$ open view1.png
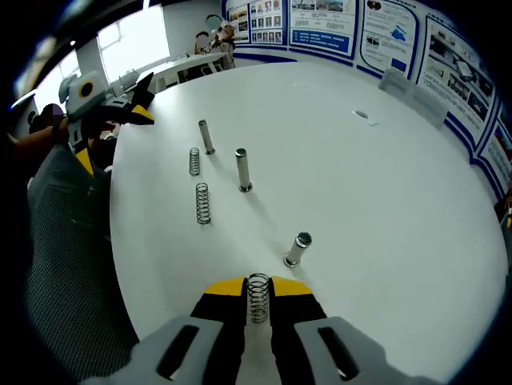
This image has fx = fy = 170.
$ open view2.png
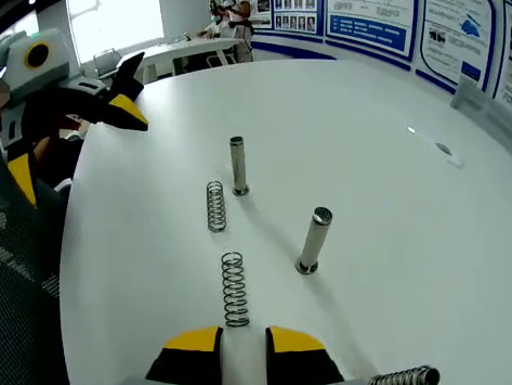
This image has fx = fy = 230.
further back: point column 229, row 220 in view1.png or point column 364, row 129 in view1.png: point column 364, row 129 in view1.png
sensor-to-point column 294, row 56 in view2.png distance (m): 2.880
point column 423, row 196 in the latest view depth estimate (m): 0.220
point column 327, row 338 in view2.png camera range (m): 0.121
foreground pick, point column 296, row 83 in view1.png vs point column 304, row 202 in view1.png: point column 304, row 202 in view1.png
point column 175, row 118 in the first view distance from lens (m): 0.349
